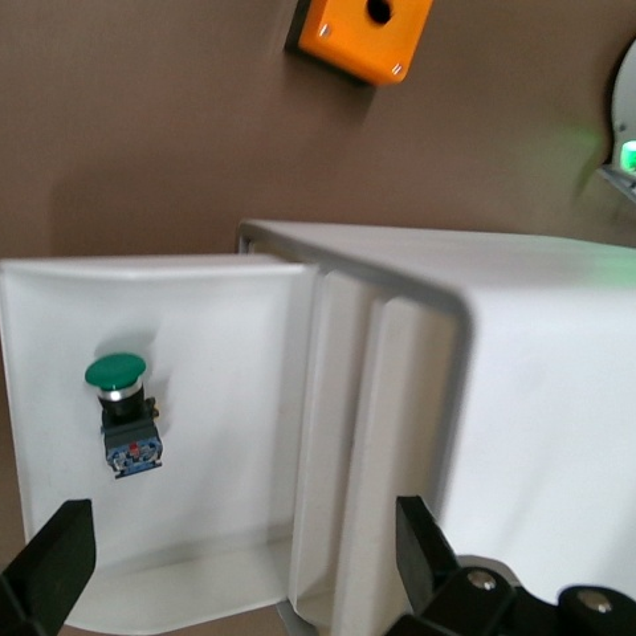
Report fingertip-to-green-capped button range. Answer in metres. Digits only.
0.187
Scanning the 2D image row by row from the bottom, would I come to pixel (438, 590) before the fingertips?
yes
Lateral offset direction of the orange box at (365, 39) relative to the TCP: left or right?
right
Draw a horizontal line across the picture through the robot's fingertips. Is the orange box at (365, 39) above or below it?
above
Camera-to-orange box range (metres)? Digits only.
0.359
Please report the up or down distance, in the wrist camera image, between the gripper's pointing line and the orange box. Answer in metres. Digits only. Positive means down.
-0.234
